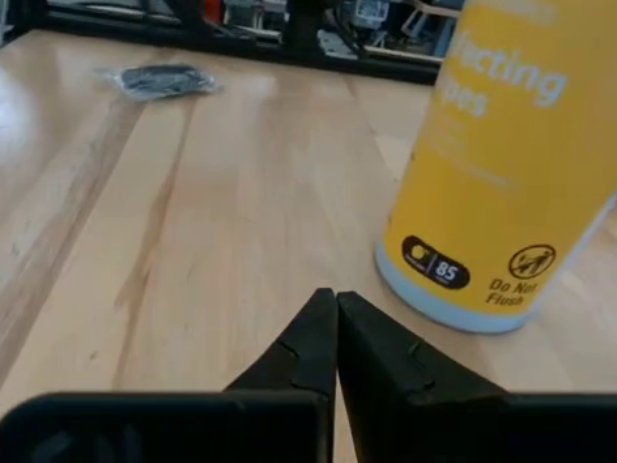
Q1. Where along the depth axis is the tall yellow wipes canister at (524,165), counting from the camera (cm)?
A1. About 19.2 cm from the camera.

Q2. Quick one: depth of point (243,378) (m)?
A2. I'd estimate 0.062 m.

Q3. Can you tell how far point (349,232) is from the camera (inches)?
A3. 12.4 in, roughly.

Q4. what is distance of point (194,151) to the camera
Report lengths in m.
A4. 0.368 m, roughly.

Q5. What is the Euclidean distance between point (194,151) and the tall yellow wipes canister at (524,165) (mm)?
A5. 267 mm or so.

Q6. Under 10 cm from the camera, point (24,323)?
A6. No.

